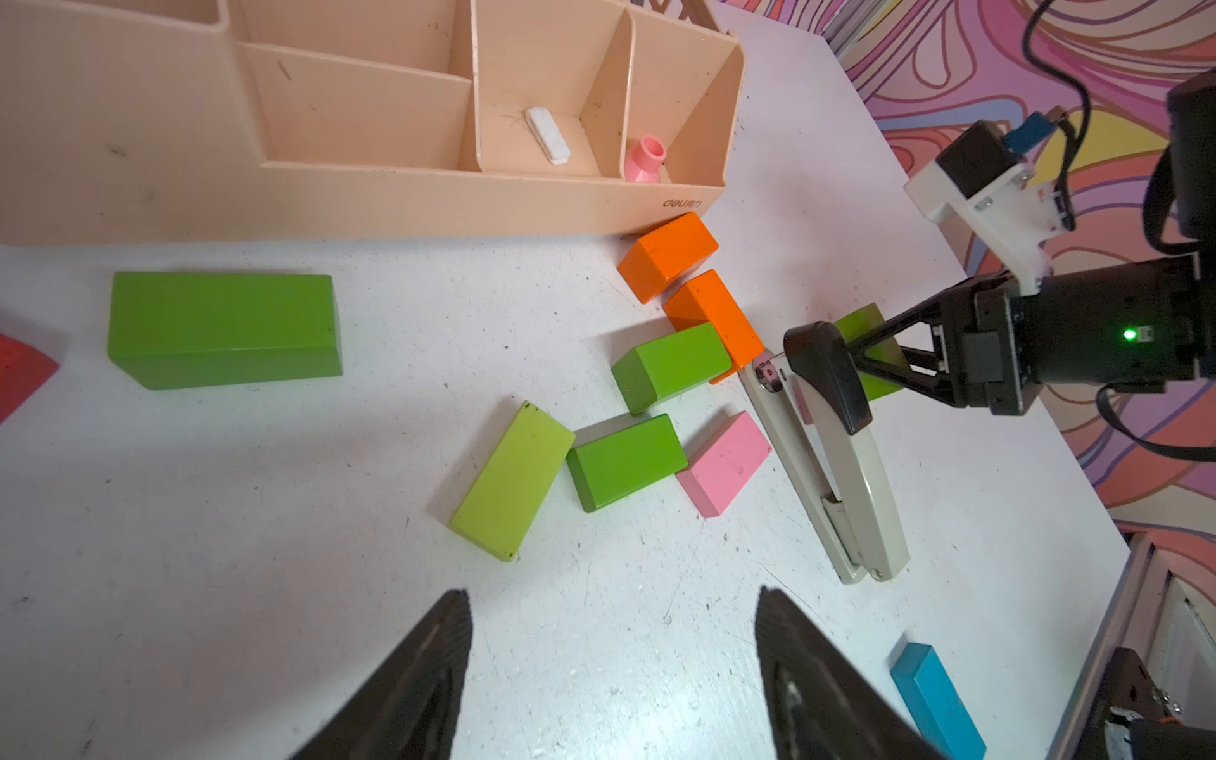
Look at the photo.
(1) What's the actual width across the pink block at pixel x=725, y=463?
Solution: 34 mm
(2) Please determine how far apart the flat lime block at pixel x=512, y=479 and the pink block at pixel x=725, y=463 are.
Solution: 120 mm
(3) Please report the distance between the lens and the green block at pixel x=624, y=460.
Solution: 211 mm
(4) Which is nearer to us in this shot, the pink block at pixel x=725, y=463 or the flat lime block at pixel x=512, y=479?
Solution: The flat lime block
